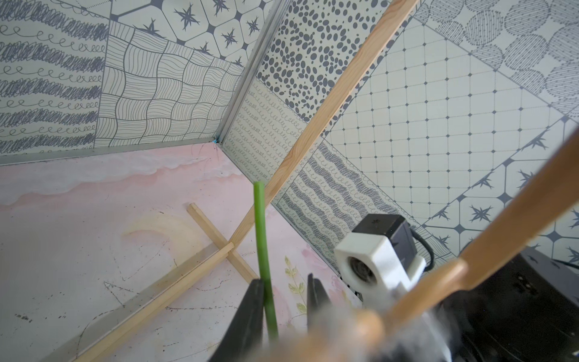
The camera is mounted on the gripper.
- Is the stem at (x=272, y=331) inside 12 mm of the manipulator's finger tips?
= no
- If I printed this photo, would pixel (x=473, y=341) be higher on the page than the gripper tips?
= no
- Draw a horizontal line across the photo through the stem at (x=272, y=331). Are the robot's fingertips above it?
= yes
